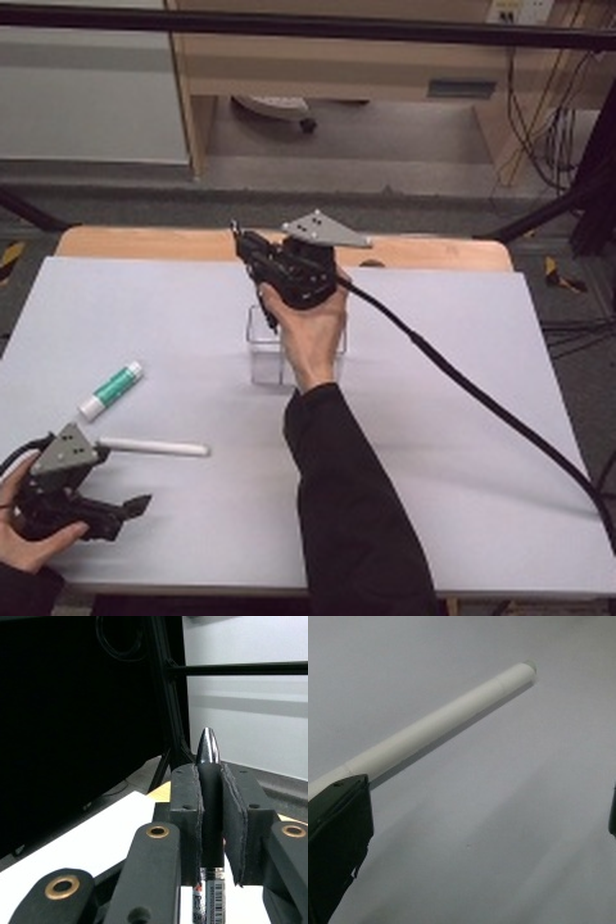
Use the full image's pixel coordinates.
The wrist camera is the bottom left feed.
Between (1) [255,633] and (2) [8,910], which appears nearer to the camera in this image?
(2) [8,910]

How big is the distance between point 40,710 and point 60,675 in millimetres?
155

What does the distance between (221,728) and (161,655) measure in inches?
21.70

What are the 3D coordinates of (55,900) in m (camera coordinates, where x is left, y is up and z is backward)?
(0.018, -0.024, -0.054)

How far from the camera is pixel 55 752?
116.3 cm

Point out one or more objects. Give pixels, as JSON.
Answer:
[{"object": "black pen", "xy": [210, 761]}]

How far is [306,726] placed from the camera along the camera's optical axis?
1.235 metres

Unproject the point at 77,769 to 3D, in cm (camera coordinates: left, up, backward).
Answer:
(32.3, 0.3, -125.0)

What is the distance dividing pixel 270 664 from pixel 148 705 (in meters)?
0.666

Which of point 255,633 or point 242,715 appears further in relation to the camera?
point 242,715

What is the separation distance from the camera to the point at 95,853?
0.408m

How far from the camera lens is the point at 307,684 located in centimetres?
114.9

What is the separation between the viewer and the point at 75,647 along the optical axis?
1123 mm

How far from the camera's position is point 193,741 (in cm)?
175.9

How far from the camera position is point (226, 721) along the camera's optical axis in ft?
5.010

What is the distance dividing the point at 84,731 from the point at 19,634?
0.410 metres

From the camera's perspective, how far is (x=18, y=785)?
3.596 feet
